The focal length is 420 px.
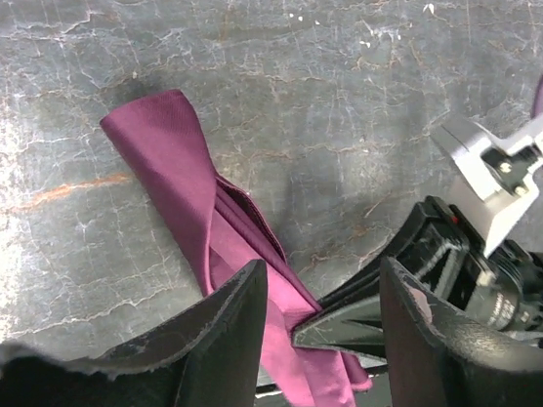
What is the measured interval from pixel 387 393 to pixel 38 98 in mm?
384

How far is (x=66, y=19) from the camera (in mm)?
257

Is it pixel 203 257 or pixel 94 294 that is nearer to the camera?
pixel 203 257

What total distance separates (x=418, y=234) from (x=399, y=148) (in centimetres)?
13.0

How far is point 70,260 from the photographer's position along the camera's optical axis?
281mm

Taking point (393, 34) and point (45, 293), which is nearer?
point (45, 293)

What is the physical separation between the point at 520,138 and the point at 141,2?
23.3 cm

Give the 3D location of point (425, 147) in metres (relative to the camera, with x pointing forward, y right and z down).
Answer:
(0.370, 0.140, -0.051)

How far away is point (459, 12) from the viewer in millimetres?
356

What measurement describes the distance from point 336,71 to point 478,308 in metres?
0.200

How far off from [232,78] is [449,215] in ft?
0.561

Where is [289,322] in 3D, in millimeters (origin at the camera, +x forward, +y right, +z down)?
(274, 12, 78)

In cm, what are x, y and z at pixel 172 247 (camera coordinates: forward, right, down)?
(30.3, -6.7, 3.1)

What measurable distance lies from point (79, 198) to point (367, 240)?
0.223 meters

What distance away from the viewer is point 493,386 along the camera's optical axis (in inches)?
1.74

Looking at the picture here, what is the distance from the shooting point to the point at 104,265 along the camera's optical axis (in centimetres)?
28.9

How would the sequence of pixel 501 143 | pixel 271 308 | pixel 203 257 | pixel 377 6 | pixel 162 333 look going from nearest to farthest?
pixel 162 333 → pixel 501 143 → pixel 203 257 → pixel 271 308 → pixel 377 6

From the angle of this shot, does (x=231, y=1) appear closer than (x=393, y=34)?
Yes

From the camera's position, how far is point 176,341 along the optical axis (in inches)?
3.18

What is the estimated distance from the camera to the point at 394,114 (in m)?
0.351

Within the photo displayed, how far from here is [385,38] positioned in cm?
33.4

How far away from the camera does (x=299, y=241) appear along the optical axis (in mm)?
340

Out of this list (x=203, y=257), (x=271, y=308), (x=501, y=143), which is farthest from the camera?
(x=271, y=308)
